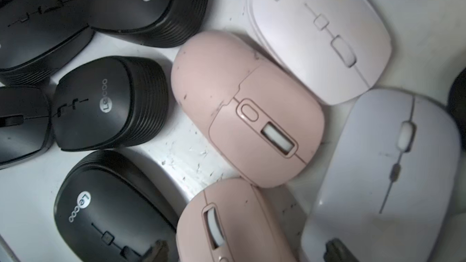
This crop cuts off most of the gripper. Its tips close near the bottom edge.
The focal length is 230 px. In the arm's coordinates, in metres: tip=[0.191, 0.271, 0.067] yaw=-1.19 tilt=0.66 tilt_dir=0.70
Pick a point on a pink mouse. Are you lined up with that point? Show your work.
Pink mouse: at (233, 255)
Going straight down, the gripper lands at: (260, 233)
Gap right in the picture: about -0.012 m
Gap up in the picture: about -0.009 m
Picture right, in the arm's axes = (cos(yaw), sin(yaw)) = (cos(-1.19), sin(-1.19)) = (0.372, -0.928)
Picture up, in the arm's axes = (-sin(yaw), cos(yaw)) = (0.928, 0.372)
Move = gap right * picture right + gap up * picture up = -0.012 * (0.372, -0.928) + (-0.009) * (0.928, 0.372) = (-0.013, 0.008) m
Goal = tip + move = (0.191, 0.271) + (-0.013, 0.008) = (0.178, 0.279) m
Length of the move = sqrt((-0.013)^2 + 0.008^2) = 0.015 m
Lined up (within 0.02 m)? 0.015 < 0.02, so yes
